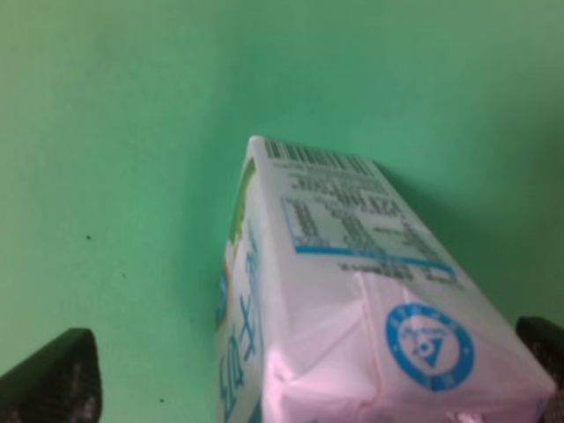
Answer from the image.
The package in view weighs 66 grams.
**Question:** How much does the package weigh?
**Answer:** 66 grams

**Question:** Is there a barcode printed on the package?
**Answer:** Yes

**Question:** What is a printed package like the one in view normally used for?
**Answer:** Holding food or drink

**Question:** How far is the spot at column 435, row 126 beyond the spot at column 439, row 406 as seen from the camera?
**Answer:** Relative to the camera, the spot at column 435, row 126 is deeper than the spot at column 439, row 406 by 9.7 centimetres.

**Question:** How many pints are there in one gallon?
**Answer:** 8 pints

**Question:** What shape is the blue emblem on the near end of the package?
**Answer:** Round

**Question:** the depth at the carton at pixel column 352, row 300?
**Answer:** Looking through the camera, the carton at pixel column 352, row 300 is about 8.5 centimetres away.

